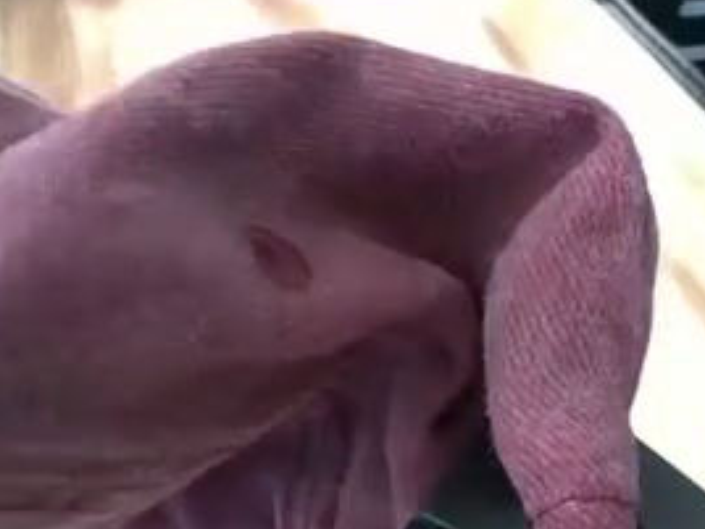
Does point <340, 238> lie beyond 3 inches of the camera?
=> Yep.
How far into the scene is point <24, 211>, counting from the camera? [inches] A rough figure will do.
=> 4 inches.
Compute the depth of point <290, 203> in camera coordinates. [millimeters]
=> 114 millimeters.
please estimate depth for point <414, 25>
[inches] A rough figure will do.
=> 22 inches.
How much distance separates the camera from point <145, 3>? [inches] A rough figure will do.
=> 22 inches.
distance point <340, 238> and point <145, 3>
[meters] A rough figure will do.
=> 0.49 meters.
